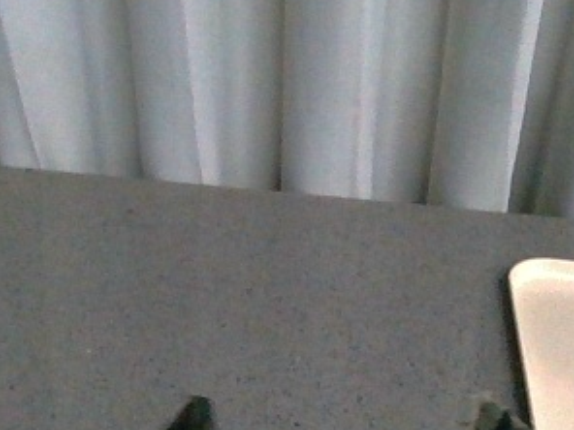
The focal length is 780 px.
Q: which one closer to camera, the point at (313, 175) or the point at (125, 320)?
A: the point at (125, 320)
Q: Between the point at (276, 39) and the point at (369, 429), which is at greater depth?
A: the point at (276, 39)
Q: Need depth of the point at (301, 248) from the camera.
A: 62.9 cm
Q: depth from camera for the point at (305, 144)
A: 68.6 cm
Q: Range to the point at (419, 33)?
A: 64.4 cm
